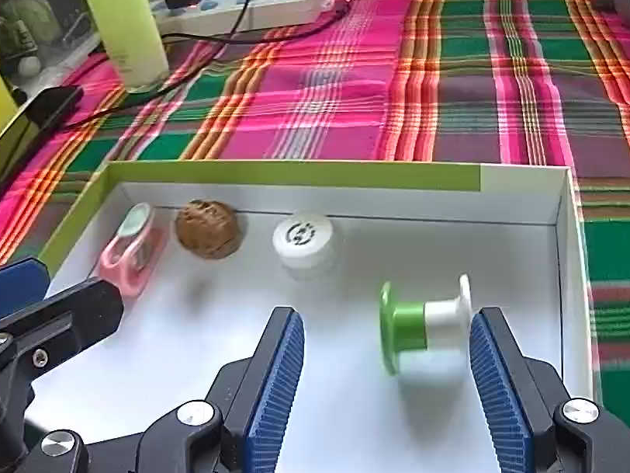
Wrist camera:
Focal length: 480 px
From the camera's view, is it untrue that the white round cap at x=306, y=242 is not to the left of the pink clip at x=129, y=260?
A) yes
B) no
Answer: B
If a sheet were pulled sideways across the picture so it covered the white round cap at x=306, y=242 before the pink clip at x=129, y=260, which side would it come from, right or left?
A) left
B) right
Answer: B
